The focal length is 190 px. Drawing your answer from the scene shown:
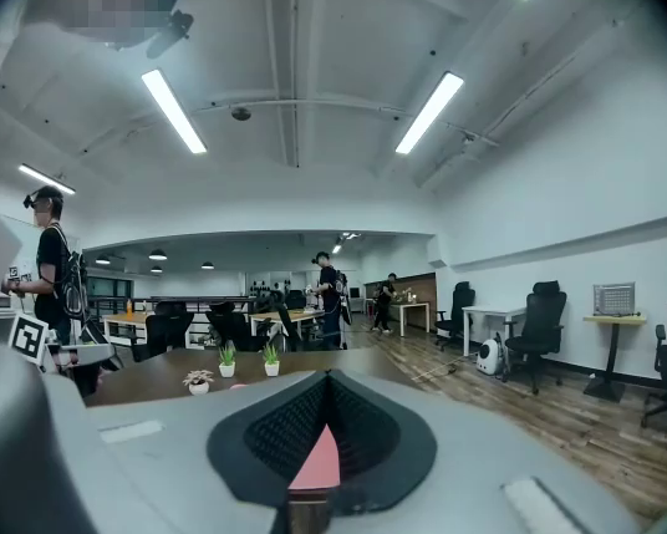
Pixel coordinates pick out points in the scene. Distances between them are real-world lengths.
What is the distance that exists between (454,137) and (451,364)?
3212 mm

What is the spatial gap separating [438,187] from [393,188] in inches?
36.90

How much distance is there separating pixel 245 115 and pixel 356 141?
5.771 ft

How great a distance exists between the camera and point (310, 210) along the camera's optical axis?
3.049 metres

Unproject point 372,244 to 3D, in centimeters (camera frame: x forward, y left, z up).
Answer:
(536.2, -113.3, 65.3)

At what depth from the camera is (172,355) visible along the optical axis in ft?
2.482

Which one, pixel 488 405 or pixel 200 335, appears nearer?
pixel 488 405

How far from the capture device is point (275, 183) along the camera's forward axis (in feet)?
9.880

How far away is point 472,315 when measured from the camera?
2.680 metres

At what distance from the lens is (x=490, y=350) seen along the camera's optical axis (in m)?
1.642

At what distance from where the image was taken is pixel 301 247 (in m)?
4.801

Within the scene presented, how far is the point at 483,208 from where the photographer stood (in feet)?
7.685

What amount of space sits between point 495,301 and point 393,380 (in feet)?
9.077

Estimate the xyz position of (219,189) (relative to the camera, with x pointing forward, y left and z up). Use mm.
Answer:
(2846, 1955, 1356)

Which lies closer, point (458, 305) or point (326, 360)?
point (326, 360)

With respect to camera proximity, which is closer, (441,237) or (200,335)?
(200,335)

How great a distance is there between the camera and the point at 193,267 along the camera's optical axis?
4.233 m

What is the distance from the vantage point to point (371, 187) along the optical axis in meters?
3.256

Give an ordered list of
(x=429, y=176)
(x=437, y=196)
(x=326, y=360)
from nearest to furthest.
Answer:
(x=326, y=360) < (x=429, y=176) < (x=437, y=196)

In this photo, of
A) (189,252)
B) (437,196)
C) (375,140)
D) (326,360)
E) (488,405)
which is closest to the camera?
(326,360)

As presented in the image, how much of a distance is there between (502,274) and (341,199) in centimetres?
276.5

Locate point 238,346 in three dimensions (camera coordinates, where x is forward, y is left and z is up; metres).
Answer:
(1.857, 1.067, -0.884)

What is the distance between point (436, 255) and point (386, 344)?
1924mm
